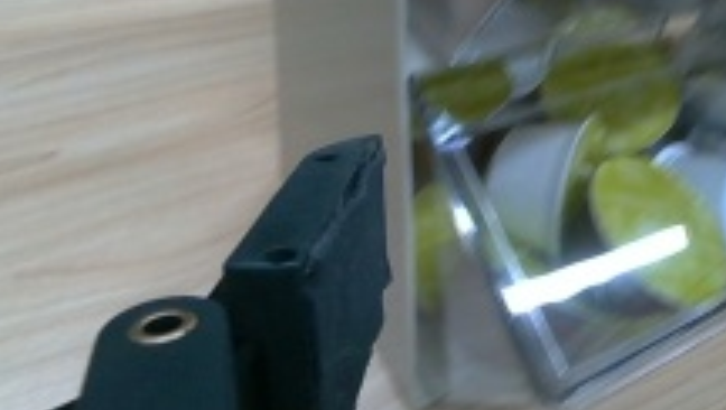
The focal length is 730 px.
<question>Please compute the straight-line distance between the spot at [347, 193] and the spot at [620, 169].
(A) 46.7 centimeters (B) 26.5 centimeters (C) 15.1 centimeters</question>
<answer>C</answer>
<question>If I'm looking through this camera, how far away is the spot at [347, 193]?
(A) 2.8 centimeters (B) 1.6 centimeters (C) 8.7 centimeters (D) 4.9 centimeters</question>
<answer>C</answer>
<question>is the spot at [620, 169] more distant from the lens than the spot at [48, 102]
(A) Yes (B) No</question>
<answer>B</answer>
